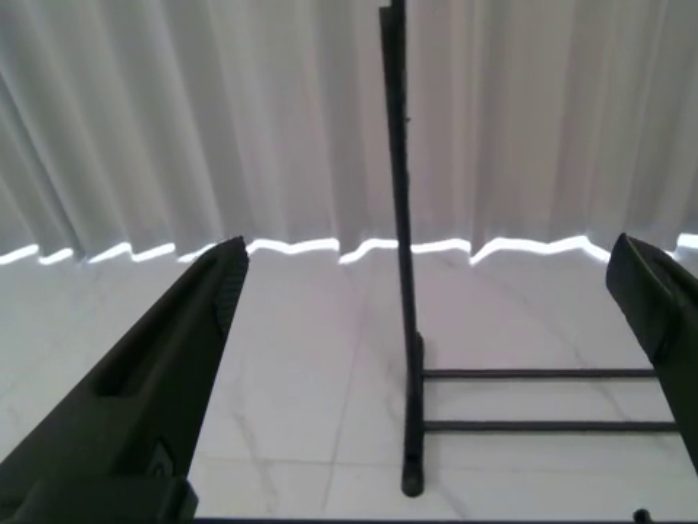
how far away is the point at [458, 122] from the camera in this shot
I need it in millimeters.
1313 mm
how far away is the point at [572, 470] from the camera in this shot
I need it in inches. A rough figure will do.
32 in
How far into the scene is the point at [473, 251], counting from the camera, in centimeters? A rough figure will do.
145 cm
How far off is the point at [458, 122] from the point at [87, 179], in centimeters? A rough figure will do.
116 cm
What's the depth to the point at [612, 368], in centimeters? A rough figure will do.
99 cm
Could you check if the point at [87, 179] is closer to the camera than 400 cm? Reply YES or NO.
YES
